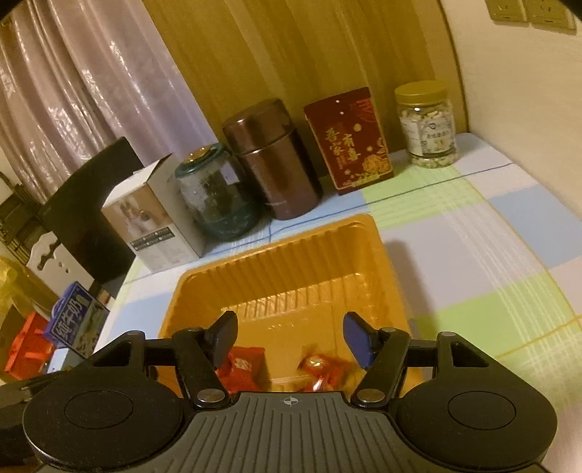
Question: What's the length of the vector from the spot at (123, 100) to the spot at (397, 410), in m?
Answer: Approx. 1.631m

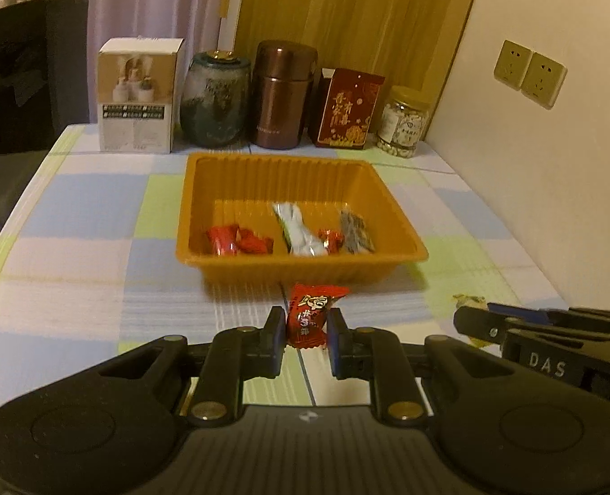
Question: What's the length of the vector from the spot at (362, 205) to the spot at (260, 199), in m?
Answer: Approx. 0.151m

